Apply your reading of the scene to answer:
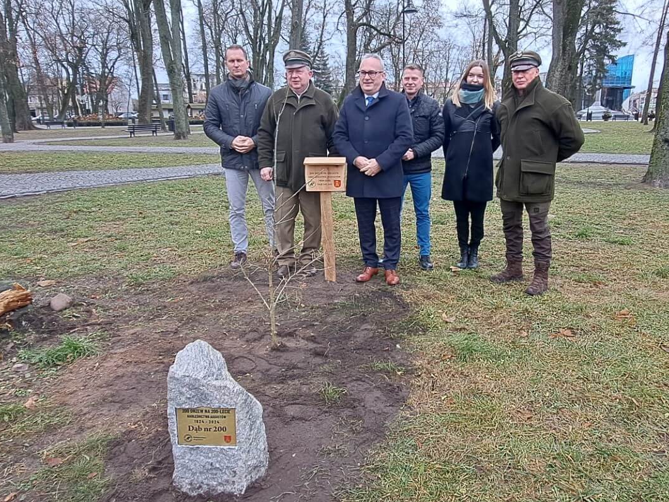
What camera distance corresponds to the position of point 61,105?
43952 millimetres

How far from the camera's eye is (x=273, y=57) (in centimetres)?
2969

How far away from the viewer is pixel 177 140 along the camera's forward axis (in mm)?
23147

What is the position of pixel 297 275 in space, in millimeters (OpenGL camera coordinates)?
(-307, -209, -4710)

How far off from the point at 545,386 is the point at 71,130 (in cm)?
3668

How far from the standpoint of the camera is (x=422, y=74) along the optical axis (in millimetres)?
4799

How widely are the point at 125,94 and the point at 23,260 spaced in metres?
75.6

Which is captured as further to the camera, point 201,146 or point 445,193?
point 201,146

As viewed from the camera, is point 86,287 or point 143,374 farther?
point 86,287

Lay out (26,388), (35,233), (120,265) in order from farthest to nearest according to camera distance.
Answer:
(35,233), (120,265), (26,388)

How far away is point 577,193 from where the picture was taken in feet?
28.3

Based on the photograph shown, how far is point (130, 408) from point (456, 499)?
1675mm

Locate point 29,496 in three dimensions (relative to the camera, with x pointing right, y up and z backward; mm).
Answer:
(-1176, -951, -2255)

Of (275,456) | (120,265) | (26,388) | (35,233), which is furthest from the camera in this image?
(35,233)

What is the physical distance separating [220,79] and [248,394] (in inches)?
1669

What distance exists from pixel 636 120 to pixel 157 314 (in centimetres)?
5069

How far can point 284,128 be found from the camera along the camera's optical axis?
4443 mm

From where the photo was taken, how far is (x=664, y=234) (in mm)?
5745

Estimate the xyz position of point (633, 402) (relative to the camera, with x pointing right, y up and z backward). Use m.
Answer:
(1.55, -0.78, -2.60)

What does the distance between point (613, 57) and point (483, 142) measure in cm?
5531

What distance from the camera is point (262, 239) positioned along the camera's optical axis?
6.11 meters

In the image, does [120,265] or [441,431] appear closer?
[441,431]

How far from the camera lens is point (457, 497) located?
2.08 meters
